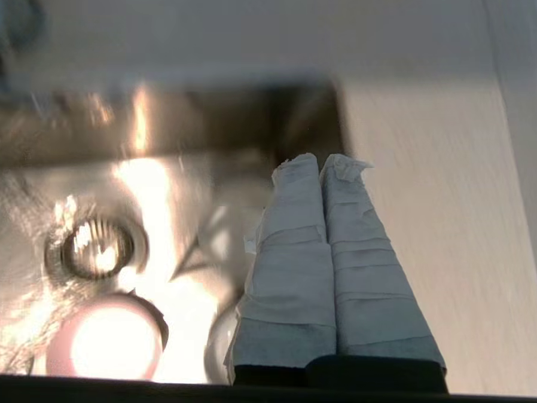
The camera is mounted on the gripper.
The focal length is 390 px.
Where in 3D space is the drain, relative to the camera? Use the camera axes x right, y forward, z up and give the answer in millimeters. (-240, 498, -72)
